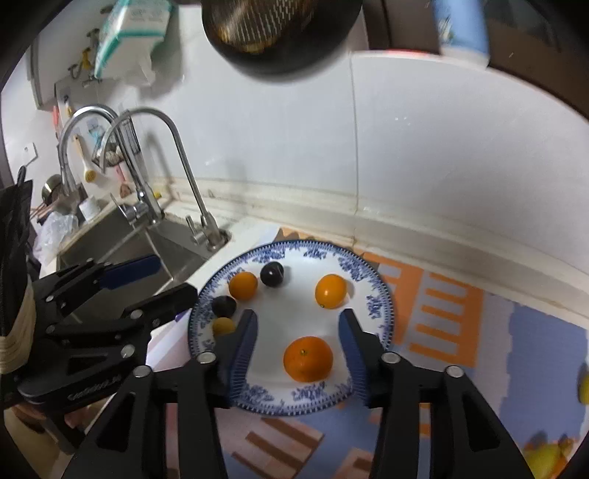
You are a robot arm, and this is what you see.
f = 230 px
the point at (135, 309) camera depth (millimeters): 99
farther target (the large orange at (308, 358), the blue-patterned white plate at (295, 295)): blue-patterned white plate
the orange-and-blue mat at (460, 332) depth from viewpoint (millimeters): 181
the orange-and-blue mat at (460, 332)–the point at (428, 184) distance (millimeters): 165
